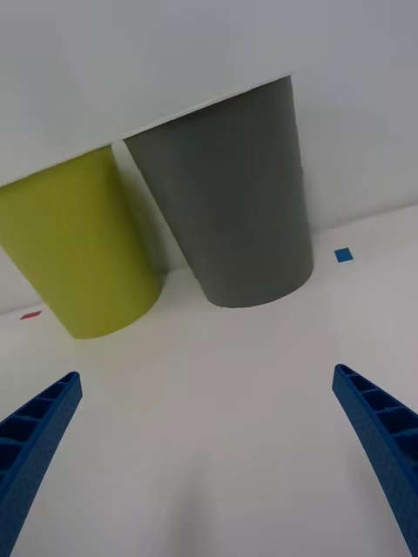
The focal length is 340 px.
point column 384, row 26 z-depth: 415 millimeters
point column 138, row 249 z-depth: 488 millimeters
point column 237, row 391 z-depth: 310 millimeters
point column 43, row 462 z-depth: 113 millimeters
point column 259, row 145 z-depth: 327 millimeters
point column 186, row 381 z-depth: 344 millimeters
